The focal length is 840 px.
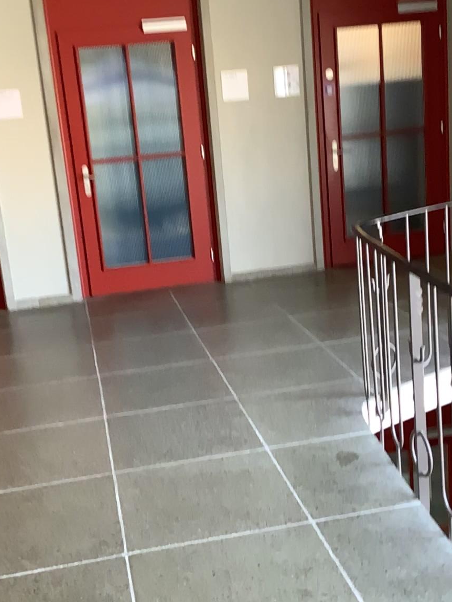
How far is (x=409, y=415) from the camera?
125 inches

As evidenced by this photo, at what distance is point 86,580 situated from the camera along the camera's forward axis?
9.32ft

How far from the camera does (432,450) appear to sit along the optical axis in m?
3.05

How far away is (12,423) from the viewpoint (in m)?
4.30

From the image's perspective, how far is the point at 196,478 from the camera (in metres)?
3.54

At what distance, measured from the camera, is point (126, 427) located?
13.6ft

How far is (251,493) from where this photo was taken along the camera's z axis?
11.1 ft

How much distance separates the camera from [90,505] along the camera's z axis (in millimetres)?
3363

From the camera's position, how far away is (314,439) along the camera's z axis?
385 cm
